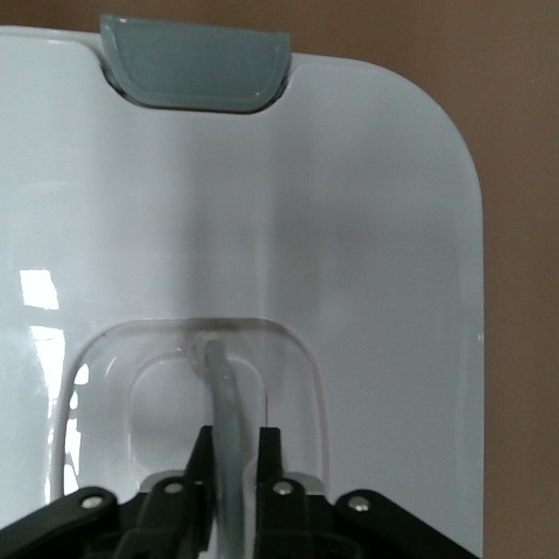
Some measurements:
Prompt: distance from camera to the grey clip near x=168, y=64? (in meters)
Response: approximately 0.163m

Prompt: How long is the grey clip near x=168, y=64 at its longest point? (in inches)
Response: approximately 2.5in

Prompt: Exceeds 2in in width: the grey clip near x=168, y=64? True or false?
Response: false

